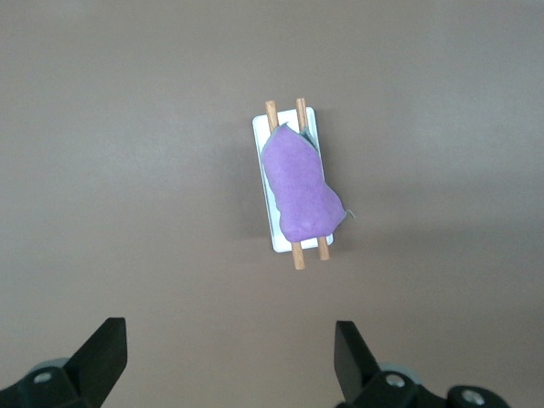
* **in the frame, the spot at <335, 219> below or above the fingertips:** above
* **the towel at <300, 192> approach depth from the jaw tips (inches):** 13
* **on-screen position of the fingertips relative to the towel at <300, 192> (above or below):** below
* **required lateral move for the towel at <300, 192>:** right
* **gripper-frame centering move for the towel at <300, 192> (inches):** right by 3, up by 2
